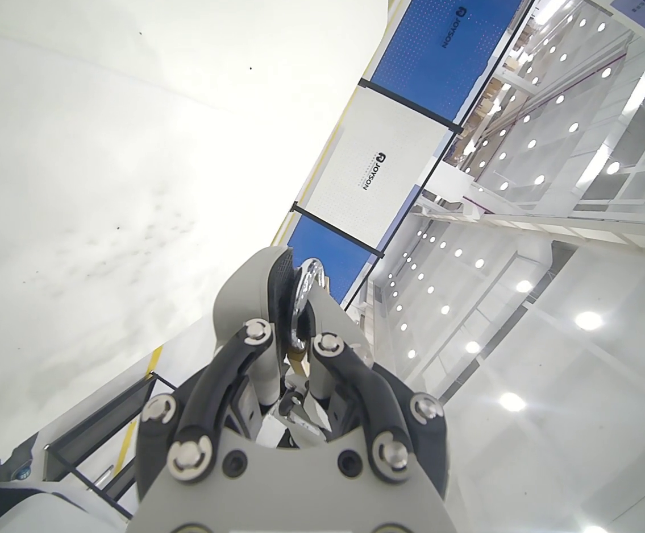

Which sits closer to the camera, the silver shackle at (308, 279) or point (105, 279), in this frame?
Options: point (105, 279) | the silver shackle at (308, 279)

the silver shackle at (308, 279)

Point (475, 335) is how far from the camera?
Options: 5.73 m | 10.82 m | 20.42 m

5.73 m

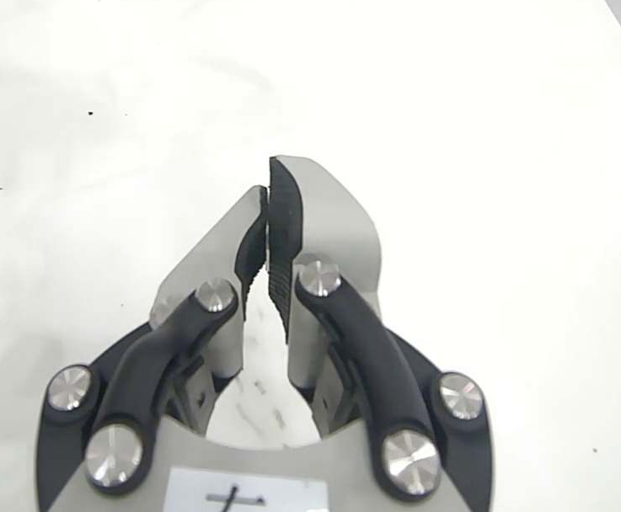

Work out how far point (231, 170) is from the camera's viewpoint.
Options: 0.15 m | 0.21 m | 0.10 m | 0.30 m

0.21 m

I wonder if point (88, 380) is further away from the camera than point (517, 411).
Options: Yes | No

No

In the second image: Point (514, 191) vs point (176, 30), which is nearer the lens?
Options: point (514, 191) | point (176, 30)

point (176, 30)

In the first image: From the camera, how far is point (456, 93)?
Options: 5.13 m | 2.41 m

2.41 m

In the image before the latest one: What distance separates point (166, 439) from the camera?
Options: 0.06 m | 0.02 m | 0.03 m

0.06 m

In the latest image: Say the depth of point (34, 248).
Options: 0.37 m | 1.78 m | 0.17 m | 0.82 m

0.17 m

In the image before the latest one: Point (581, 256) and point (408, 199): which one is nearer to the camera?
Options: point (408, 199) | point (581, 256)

point (408, 199)

